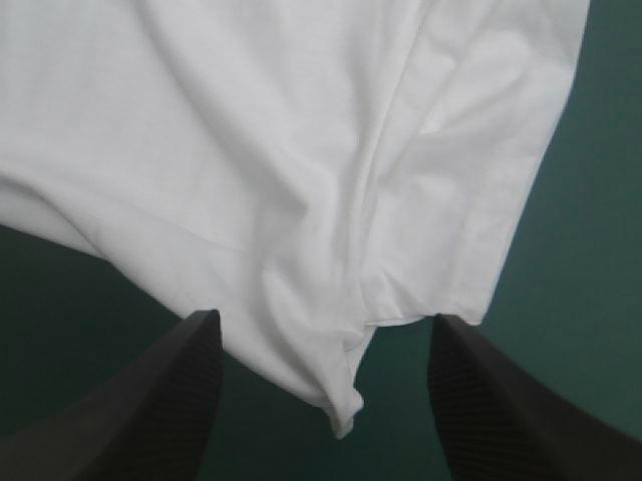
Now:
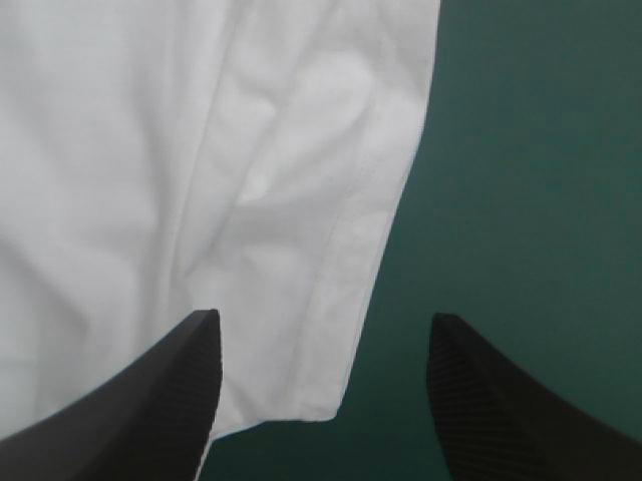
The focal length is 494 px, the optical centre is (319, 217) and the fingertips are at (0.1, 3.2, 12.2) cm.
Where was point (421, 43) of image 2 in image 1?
[574, 22]
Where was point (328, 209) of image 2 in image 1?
[486, 151]
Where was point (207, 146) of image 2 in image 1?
[402, 88]
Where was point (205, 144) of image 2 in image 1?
[400, 87]
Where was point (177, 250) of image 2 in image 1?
[373, 161]
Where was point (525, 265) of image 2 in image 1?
out of view
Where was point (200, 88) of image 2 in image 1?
[401, 45]
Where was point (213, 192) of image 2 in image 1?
[403, 123]
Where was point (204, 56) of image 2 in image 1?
[406, 22]
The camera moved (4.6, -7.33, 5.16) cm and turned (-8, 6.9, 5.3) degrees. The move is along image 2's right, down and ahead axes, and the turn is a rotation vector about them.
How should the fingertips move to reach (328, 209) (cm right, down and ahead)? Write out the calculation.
In image 1: (486, 151)
Lens distortion: small
Without the rotation = (486, 151) rotated by (8, -6.9, -5.3) degrees = (416, 70)
Disparity in y = 70 − 209 = -139 px
Pixels from centre = 70 − 217 = -147 px
Depth = (focal length × move down − pixels from centre × move ahead) ÷ disparity = (494 × (-7.33) − (-147) × 5.16) ÷ (-139) = (-3621.02 − (-758.52)) ÷ (-139) = -2862.5 ÷ (-139) = 20.6 cm
Right of the camera = (x − centre x) × depth ÷ focal length = (328 − 319) × 20.6 ÷ 494 = 0.4 cm
Down from the camera = (y − centre y) × depth ÷ focal length = (209 − 217) × 20.6 ÷ 494 = -0.3 cm
Offset = (right, down, depth) − fingertips = (0.4, -0.3, 20.6) − (0.1, 3.2, 12.2) = (0.3, -3.5, 8.4) cm
Between the fingers? no
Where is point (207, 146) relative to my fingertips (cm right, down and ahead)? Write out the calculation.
In image 1: (402, 88)
Lens distortion: small
Without the rotation = (402, 88) rotated by (8, -6.9, -5.3) degrees = (328, 8)
Disparity in y = 8 − 146 = -138 px
Pixels from centre = 8 − 217 = -209 px
Depth = (focal length × move down − pixels from centre × move ahead) ÷ disparity = (494 × (-7.33) − (-209) × 5.16) ÷ (-138) = (-3621.02 − (-1078.44)) ÷ (-138) = -2542.58 ÷ (-138) = 18.4 cm
Right of the camera = (x − centre x) × depth ÷ focal length = (207 − 319) × 18.4 ÷ 494 = -4.2 cm
Down from the camera = (y − centre y) × depth ÷ focal length = (146 − 217) × 18.4 ÷ 494 = -2.6 cm
Offset = (right, down, depth) − fingertips = (-4.2, -2.6, 18.4) − (0.1, 3.2, 12.2) = (-4.3, -5.8, 6.2) cm
Between the fingers? no
